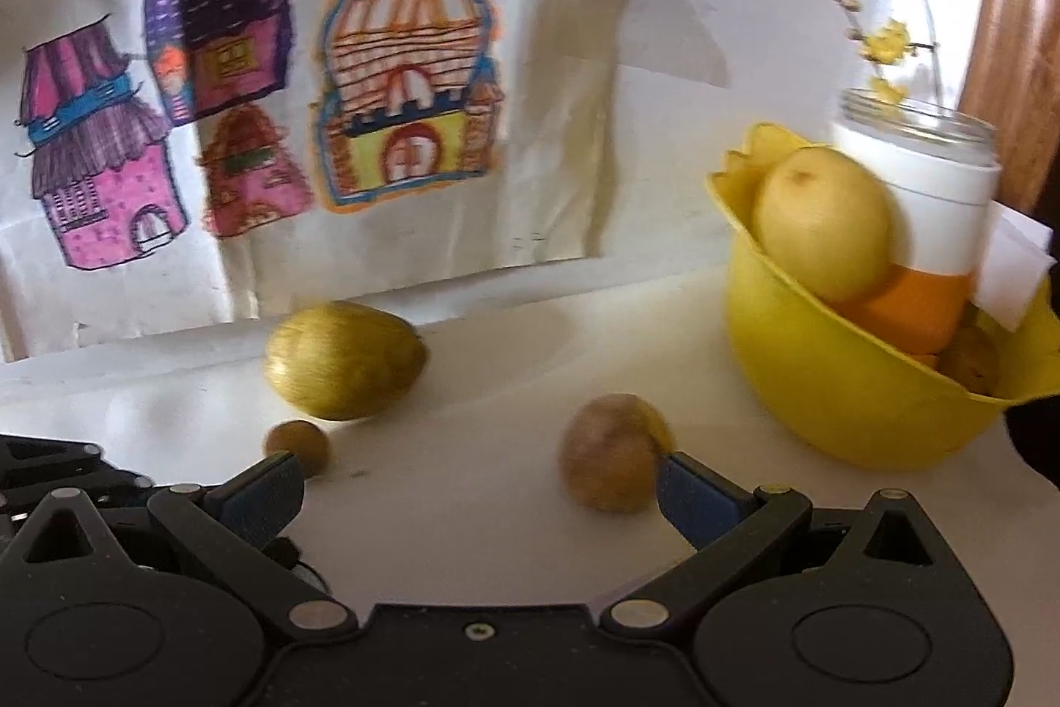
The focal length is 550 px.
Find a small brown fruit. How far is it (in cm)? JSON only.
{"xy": [613, 440], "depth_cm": 19.9}
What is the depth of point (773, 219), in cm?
17.0
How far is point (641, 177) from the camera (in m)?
0.286
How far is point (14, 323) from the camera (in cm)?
20.3
